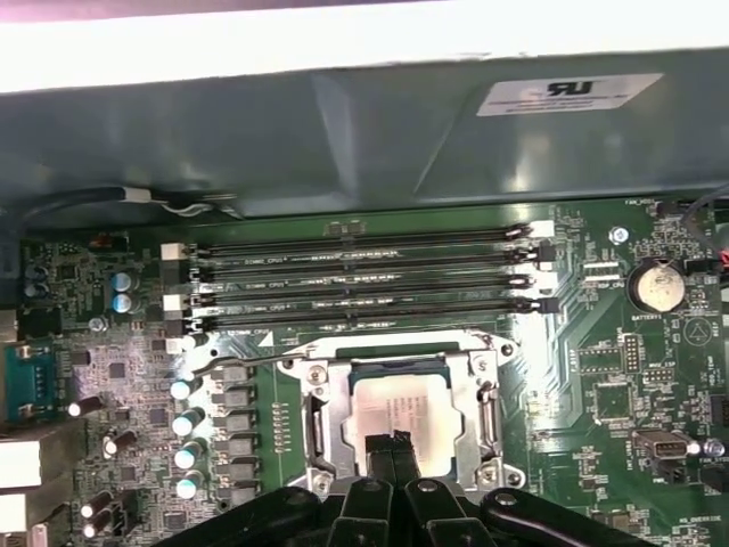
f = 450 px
If you measured straight from the green motherboard @ (615,377) to the spot at pixel (656,389) with a ruler, what would you get? -> Roughly 1.9 centimetres.
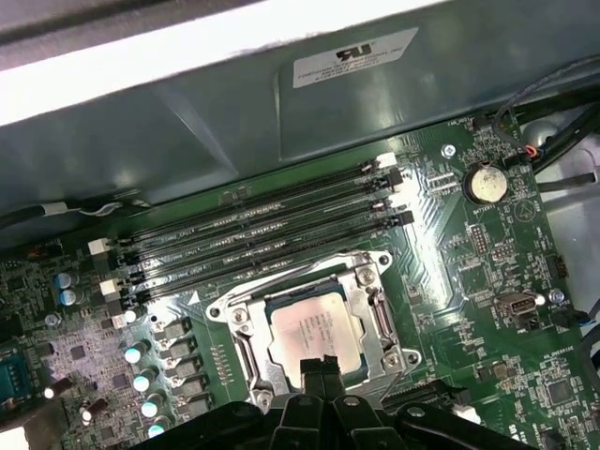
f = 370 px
If you measured straight from the cpu @ (315,329) to the spot at pixel (382,191) with a ruler, what would you get? -> Roughly 7.9 centimetres.
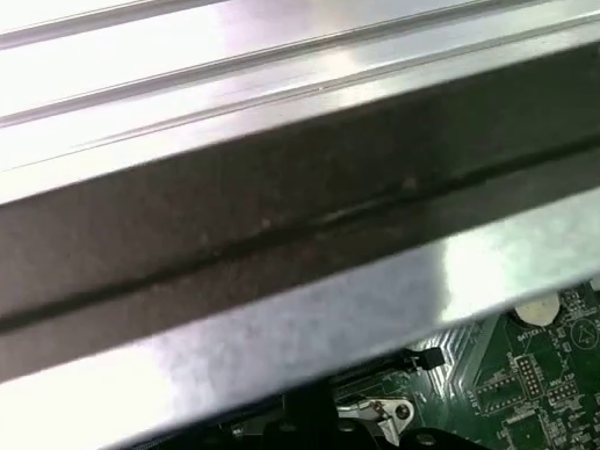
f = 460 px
If you measured straight from the case wall @ (260,220) to the spot at pixel (251,62) with a ruler, what would you get? -> Roughly 19.8 centimetres.
